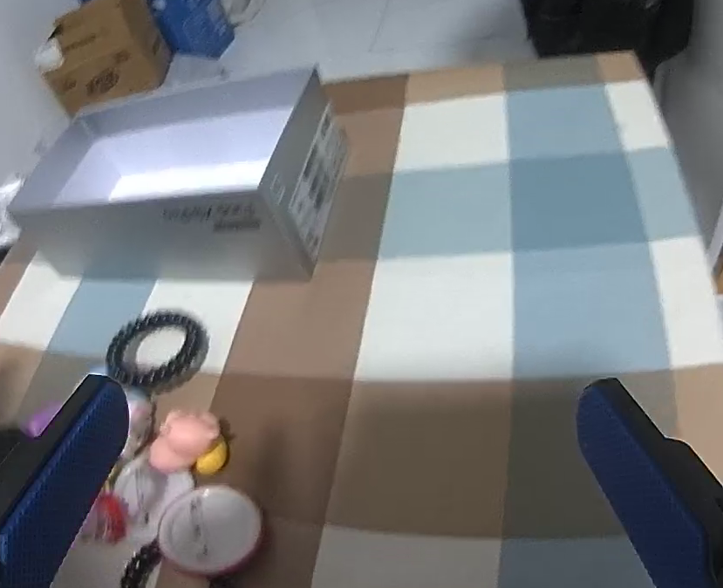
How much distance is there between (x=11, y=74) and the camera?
98.3cm

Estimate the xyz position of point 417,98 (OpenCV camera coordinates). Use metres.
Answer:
(0.036, -0.123, 0.324)

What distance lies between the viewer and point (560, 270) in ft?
0.723

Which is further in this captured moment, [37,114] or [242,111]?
[37,114]

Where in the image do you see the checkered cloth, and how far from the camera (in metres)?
[516, 317], 0.214 metres

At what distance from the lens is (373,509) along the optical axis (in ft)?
0.603

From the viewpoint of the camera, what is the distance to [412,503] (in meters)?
0.181

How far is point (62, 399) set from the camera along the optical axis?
0.251m

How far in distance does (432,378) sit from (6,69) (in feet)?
4.112

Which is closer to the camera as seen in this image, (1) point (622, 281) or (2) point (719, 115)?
(1) point (622, 281)

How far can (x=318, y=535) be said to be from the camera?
0.183 m

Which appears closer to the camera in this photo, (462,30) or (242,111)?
(242,111)

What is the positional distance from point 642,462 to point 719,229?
0.445m

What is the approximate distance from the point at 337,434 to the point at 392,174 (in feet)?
0.486

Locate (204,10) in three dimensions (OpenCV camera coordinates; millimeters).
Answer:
(-429, -755, 1264)

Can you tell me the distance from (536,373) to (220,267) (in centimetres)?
15.8

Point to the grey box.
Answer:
(185, 187)

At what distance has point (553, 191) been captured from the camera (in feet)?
0.812

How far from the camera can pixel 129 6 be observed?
3.232ft
